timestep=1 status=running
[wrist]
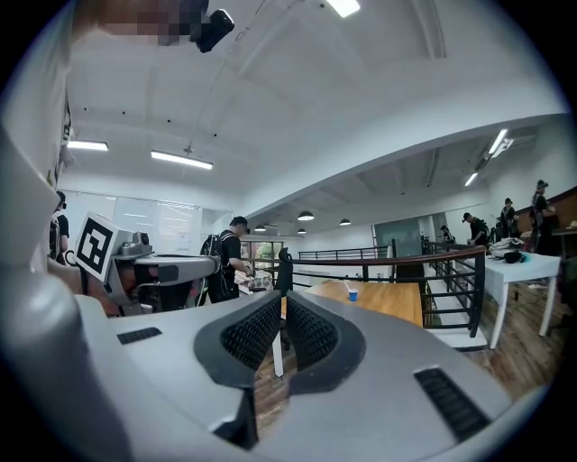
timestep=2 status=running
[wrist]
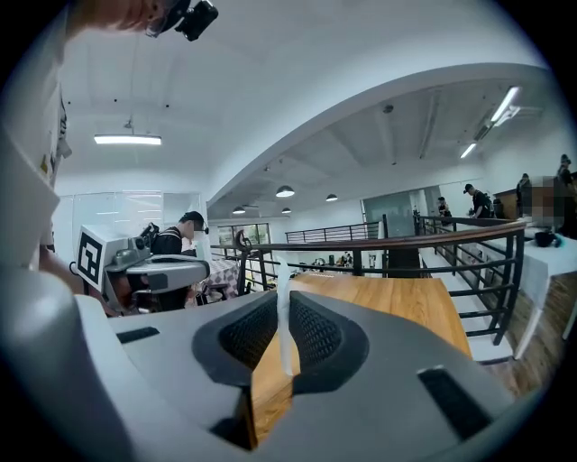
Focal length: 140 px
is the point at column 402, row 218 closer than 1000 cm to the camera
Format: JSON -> {"answer": true}
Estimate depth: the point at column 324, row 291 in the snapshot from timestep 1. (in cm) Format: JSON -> {"answer_cm": 124}
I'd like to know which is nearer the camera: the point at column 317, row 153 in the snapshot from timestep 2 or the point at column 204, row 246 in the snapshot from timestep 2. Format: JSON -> {"answer": "point at column 204, row 246 in the snapshot from timestep 2"}
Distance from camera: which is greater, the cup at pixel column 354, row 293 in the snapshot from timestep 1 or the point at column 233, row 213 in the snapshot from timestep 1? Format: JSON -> {"answer": "point at column 233, row 213 in the snapshot from timestep 1"}
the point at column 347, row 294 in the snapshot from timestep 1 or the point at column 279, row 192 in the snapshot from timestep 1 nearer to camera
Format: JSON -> {"answer": "point at column 347, row 294 in the snapshot from timestep 1"}
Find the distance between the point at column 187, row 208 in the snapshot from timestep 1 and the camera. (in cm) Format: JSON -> {"answer_cm": 313}
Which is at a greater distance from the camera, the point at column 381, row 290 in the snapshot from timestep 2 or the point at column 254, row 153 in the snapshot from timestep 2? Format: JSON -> {"answer": "point at column 254, row 153 in the snapshot from timestep 2"}
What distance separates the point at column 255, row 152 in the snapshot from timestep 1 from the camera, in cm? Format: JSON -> {"answer_cm": 331}
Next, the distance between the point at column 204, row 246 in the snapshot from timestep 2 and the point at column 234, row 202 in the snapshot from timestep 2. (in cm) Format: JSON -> {"answer_cm": 405}
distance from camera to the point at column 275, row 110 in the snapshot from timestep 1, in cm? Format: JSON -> {"answer_cm": 221}
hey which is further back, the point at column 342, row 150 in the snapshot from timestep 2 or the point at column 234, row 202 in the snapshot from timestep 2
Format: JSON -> {"answer": "point at column 234, row 202 in the snapshot from timestep 2"}
